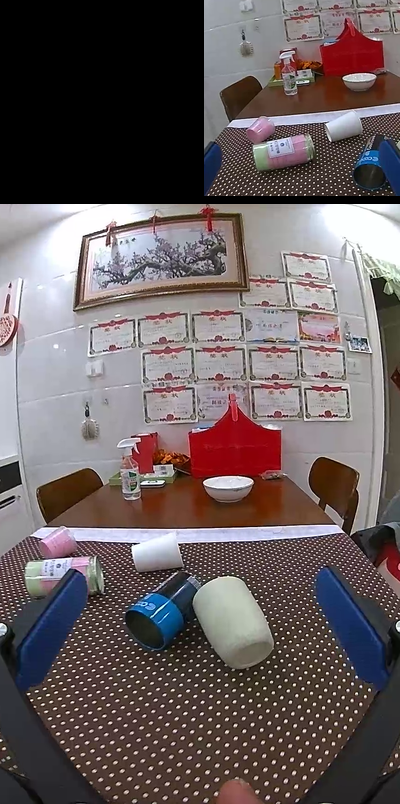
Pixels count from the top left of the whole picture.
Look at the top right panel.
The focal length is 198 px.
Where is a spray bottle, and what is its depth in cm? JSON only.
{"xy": [289, 78], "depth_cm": 98.2}
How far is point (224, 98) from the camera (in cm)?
93.2
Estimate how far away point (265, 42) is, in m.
1.45
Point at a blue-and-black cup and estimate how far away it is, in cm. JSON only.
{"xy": [370, 167], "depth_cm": 31.5}
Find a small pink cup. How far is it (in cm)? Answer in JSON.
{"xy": [260, 129], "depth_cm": 55.1}
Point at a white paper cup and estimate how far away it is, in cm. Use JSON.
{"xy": [343, 126], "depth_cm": 50.1}
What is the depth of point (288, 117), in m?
0.72
